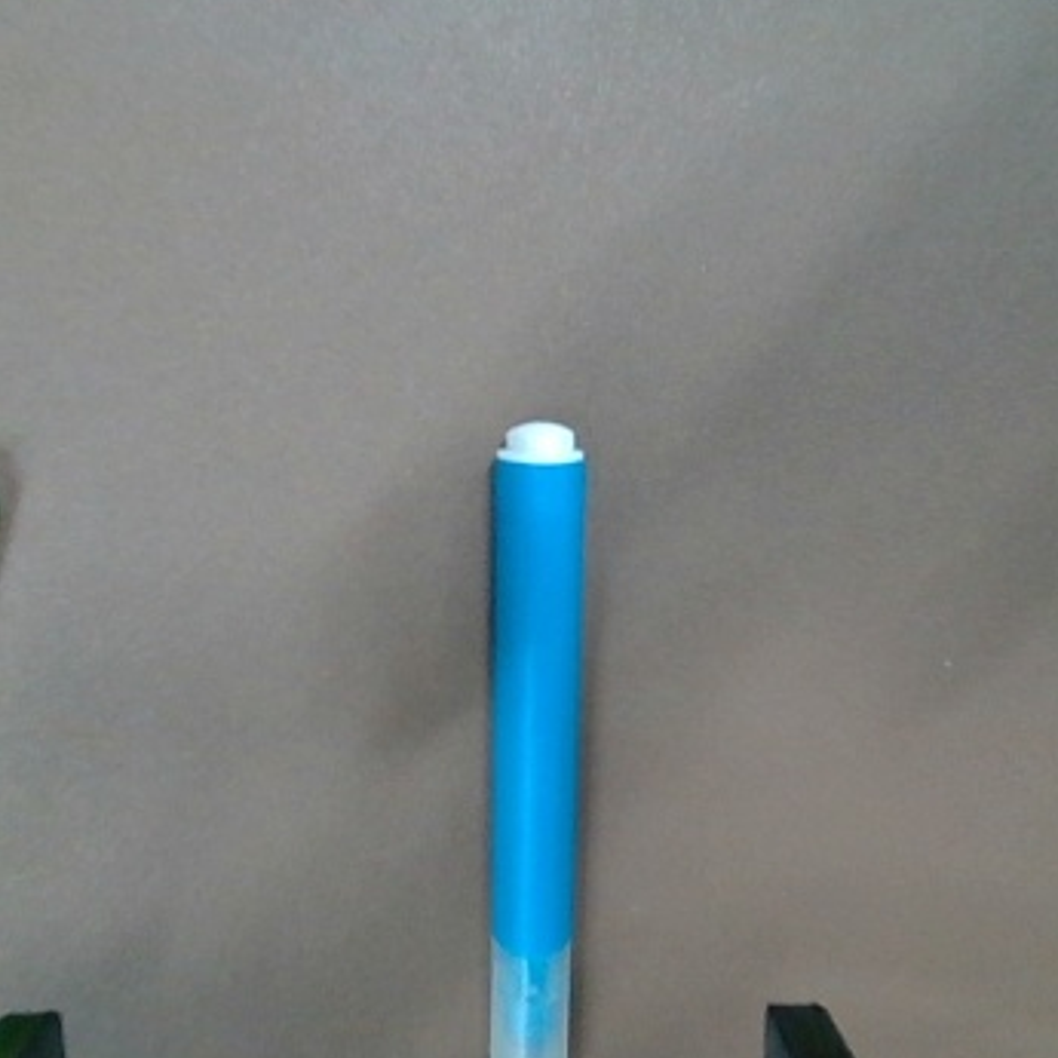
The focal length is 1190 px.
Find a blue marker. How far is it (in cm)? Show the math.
Pixel: (538, 467)
Edge pixels: (494, 772), (576, 773)
Apparent size = √((576 - 494)² + (773 - 772)²) = 82 px
Actual size ≈ 1.5 cm
Depth = focal length × actual size / apparent size = 1190 × 1.5 / 82 = 21.8 cm
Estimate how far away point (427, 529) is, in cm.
21.7
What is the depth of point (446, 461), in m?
0.214
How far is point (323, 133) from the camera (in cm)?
20.2
